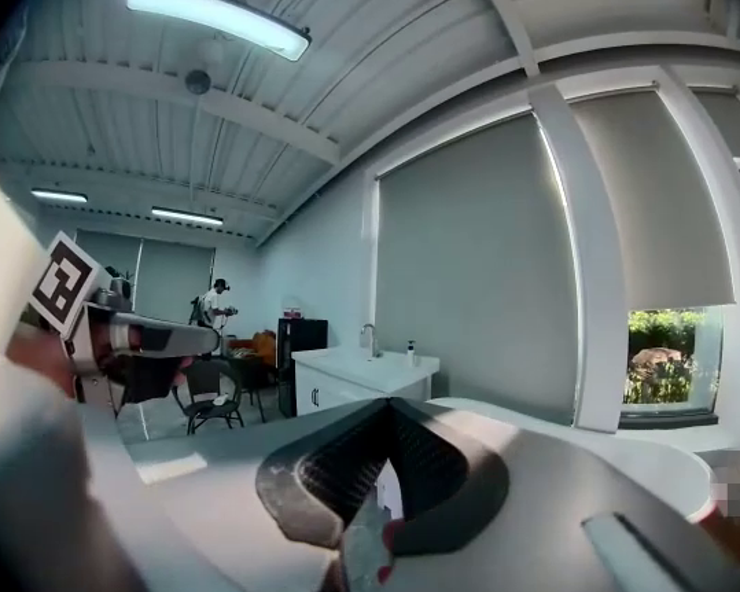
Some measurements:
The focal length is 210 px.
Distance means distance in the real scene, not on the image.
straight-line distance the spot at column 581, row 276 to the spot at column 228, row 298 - 216 inches
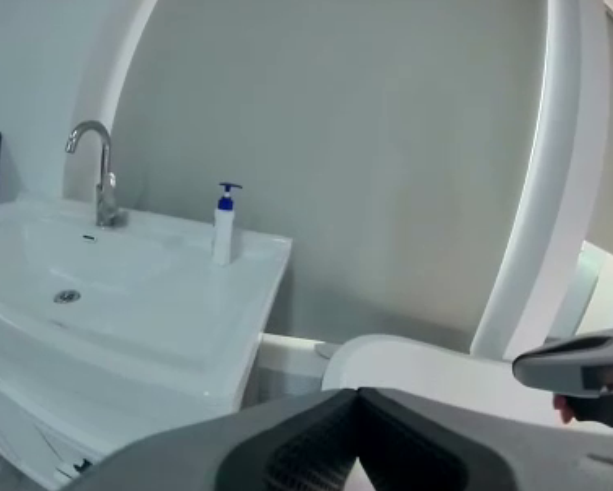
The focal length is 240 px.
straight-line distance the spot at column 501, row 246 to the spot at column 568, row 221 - 11 inches
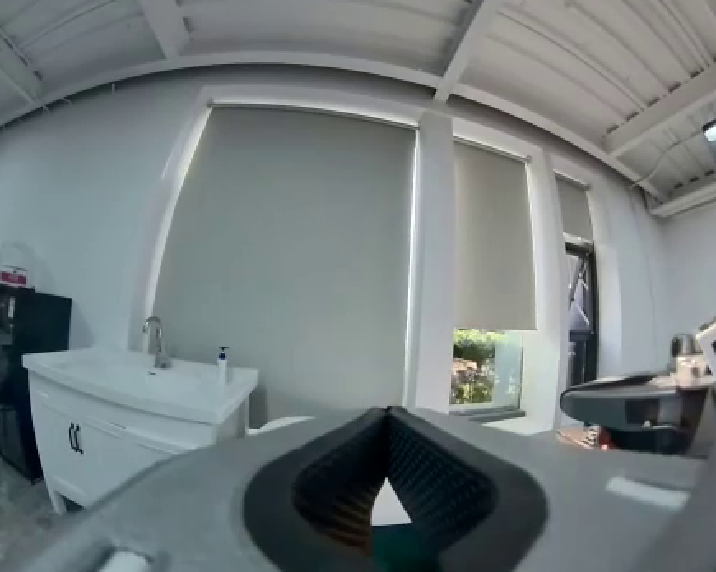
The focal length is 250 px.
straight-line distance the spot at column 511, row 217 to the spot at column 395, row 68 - 53 inches
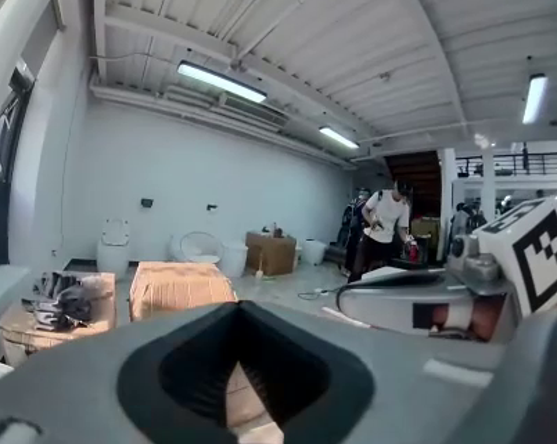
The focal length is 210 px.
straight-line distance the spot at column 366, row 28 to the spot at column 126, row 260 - 159 inches
